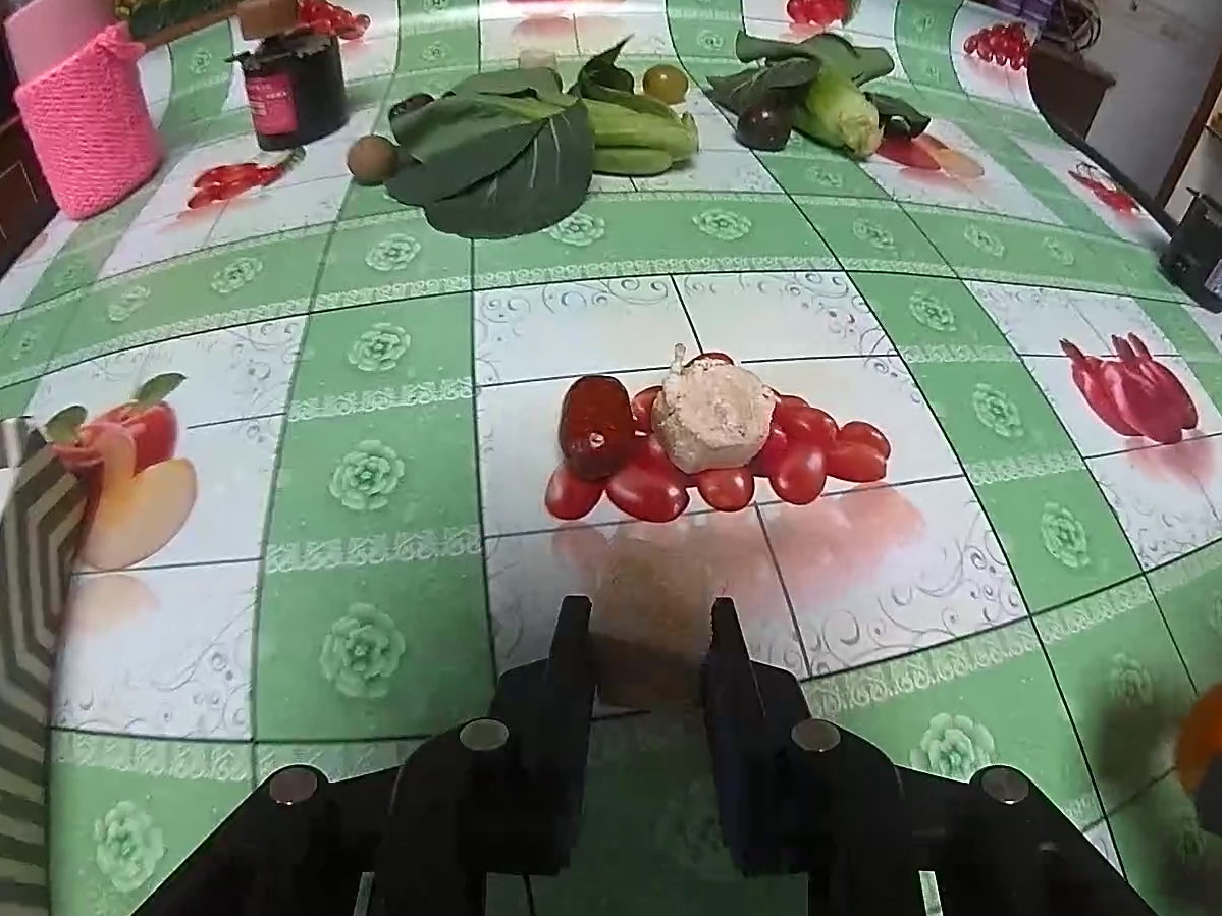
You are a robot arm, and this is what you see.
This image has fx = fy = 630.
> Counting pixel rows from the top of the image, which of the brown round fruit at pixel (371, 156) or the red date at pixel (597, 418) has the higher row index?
The red date.
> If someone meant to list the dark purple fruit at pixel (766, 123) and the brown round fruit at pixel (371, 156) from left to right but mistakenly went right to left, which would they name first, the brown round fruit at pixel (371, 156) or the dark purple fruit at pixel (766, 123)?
The dark purple fruit.
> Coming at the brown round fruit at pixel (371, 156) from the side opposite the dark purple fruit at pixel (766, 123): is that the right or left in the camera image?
Left.
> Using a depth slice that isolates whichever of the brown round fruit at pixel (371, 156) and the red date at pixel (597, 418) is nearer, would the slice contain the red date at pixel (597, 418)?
Yes.
